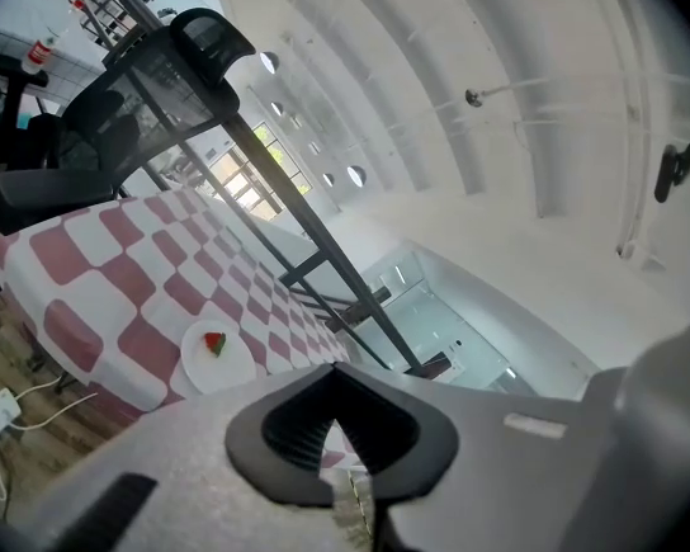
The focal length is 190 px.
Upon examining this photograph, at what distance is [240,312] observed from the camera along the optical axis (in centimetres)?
43.2

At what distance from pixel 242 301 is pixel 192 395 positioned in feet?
0.98

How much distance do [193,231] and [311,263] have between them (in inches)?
21.46

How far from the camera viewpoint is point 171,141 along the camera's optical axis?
1.165 feet

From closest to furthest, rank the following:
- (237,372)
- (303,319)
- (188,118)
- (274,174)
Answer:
(237,372) < (188,118) < (274,174) < (303,319)

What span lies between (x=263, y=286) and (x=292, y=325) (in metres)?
0.18

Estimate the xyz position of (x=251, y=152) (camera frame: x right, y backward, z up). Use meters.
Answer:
(-0.343, -0.597, 0.469)

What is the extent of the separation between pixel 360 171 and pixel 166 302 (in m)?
4.33

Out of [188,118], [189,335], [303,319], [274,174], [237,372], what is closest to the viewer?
[189,335]

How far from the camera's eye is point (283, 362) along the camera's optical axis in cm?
46.9

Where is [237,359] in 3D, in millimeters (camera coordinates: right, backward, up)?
(-212, -331, -170)

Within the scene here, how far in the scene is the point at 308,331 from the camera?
29.71 inches

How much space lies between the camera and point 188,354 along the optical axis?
0.771ft

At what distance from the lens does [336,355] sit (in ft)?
2.85

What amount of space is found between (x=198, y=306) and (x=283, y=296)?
0.43 metres

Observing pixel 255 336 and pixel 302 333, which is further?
pixel 302 333

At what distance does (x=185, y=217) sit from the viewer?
0.42 meters

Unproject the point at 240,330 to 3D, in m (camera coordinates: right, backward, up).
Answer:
(-0.239, -0.394, -0.128)

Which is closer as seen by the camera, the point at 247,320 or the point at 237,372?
the point at 237,372

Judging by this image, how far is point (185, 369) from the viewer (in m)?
0.21

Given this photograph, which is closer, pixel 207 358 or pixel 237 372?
pixel 207 358

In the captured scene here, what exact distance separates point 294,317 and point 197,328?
1.470ft

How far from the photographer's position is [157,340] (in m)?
0.20
